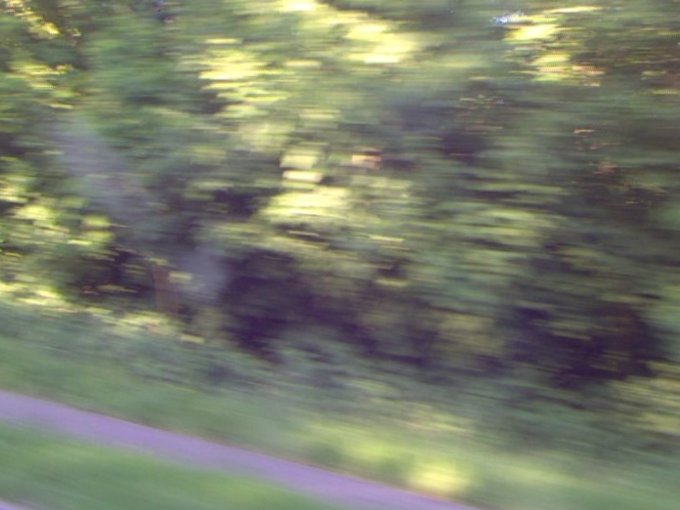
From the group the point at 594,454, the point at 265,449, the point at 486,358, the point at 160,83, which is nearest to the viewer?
the point at 265,449

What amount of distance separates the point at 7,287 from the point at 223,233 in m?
4.75

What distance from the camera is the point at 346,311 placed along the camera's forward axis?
11.9 meters

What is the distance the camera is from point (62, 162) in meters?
13.9

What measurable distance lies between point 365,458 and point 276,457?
39.3 inches

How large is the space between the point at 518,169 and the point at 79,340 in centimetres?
697

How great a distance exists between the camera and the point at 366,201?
10.9 m

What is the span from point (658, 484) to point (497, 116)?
4189 mm

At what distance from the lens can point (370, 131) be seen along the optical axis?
10265 mm

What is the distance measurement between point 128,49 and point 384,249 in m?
5.47

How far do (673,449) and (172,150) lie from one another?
6.77m

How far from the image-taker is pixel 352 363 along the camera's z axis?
10.9 meters

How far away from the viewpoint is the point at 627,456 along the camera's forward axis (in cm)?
978

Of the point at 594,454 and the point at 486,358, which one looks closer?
the point at 594,454

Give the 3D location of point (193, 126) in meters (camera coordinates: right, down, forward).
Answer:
(-1.73, -1.46, 11.42)

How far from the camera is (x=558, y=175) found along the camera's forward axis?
11.6 m

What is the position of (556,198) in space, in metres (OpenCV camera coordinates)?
(2.29, -0.57, 10.32)

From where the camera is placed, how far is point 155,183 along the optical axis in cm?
1167

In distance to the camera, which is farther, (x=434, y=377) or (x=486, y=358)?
(x=434, y=377)

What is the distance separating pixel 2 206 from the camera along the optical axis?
53.9ft

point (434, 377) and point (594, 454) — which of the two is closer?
point (594, 454)

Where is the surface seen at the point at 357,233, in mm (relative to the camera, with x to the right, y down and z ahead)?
(173, -219, 10220)

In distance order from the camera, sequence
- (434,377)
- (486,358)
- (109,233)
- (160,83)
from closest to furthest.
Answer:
(486,358) → (434,377) → (160,83) → (109,233)
